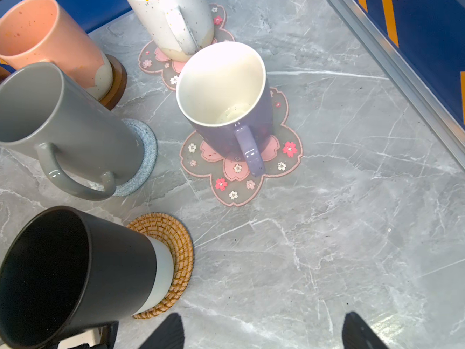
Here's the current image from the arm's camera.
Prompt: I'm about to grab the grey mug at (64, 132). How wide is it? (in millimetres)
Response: about 77 millimetres

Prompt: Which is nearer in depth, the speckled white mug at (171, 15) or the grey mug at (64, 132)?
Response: the grey mug

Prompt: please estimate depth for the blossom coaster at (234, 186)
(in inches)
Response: about 11.1 inches

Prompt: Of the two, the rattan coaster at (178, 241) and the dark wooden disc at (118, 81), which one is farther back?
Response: the dark wooden disc

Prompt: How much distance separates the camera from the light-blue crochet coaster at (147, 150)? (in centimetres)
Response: about 31.3 centimetres

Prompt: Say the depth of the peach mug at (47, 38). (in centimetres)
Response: about 26.1 centimetres

